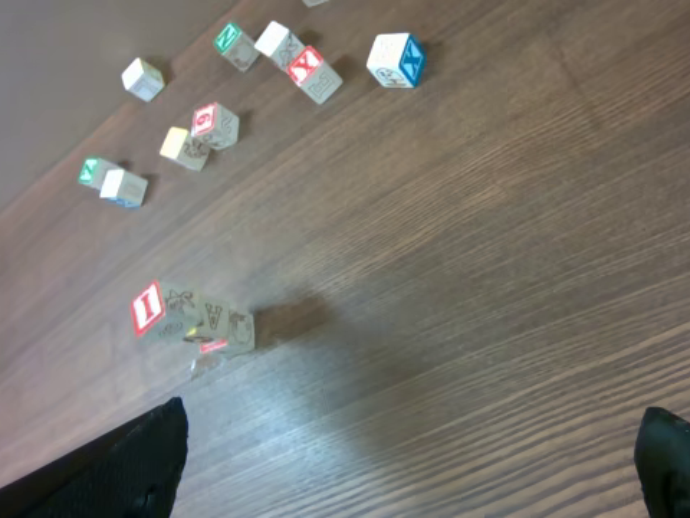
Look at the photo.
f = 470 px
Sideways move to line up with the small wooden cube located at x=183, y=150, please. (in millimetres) Estimate: 226 millimetres left.
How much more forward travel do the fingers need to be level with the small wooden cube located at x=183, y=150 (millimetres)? Approximately 384 millimetres.
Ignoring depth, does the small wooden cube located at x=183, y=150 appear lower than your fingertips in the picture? No.
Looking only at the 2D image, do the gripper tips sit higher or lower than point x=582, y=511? In the 2D image, the gripper tips appear higher than point x=582, y=511.
